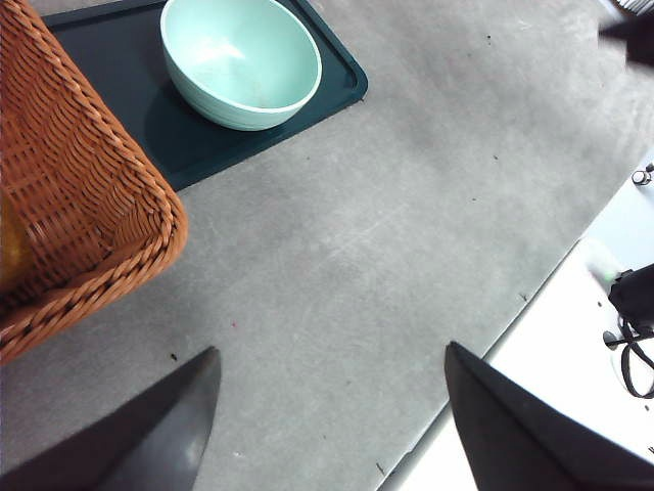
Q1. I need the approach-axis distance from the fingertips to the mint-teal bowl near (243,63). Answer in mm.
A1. It's 328 mm.

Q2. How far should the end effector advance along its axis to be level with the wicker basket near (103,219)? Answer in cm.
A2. Estimated 17.5 cm.

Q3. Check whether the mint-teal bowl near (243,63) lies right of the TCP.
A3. nope

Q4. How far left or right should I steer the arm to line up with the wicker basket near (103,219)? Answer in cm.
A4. Probably 14.6 cm to the left.

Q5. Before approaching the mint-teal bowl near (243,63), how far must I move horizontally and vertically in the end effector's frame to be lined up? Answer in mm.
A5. Move the gripper 80 mm to the left and 78 mm up.

